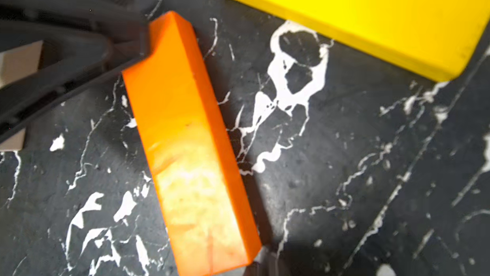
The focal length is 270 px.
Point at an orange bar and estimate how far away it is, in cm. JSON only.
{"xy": [213, 236], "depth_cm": 9.1}
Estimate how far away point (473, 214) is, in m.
0.083
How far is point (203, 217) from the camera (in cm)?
9.2
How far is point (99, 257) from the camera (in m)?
0.122
